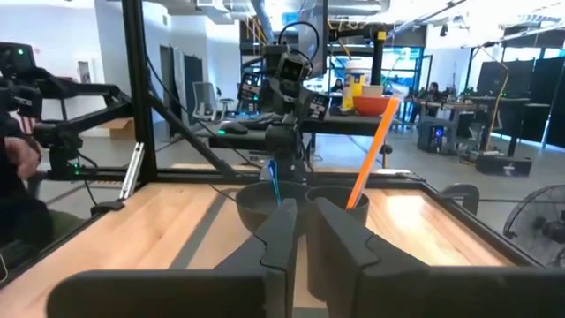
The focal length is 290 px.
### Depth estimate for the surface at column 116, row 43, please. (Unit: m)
Roughly 4.3 m from the viewpoint.

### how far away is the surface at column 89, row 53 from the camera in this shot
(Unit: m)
That's 4.1 m.

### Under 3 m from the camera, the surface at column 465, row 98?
No

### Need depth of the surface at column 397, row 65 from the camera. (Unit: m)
Somewhere near 5.0 m.

